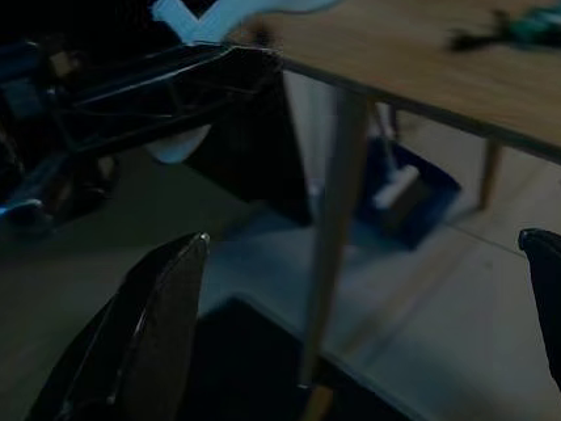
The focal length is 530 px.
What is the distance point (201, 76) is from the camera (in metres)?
0.171

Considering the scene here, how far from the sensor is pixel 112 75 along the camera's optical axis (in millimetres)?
169

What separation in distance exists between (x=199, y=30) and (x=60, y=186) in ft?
0.241

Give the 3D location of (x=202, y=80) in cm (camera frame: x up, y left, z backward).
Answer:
(4.2, 2.5, -17.2)

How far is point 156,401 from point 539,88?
35.1cm

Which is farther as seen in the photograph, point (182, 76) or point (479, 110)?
point (479, 110)

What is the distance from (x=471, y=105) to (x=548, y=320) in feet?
0.924

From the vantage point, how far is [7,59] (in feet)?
0.524

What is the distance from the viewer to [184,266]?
97 millimetres

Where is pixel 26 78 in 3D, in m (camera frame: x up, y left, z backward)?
(0.039, 0.074, -0.160)

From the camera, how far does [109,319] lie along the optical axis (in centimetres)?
8.1

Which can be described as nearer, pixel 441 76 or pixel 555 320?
pixel 555 320

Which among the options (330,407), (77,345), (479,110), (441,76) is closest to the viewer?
(77,345)

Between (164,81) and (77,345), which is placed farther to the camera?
(164,81)

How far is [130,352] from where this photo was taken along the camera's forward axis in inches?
2.95

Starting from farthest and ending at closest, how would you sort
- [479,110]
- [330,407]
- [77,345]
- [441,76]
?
[330,407] > [441,76] > [479,110] > [77,345]

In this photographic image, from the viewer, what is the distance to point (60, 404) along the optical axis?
0.069 meters

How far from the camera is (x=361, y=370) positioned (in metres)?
0.992

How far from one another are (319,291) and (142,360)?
723 mm

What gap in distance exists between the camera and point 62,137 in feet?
0.550

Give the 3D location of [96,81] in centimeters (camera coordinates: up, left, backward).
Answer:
(4.0, 5.7, -16.7)

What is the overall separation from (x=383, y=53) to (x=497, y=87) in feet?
0.359

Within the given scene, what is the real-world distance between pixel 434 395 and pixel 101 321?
3.117 feet
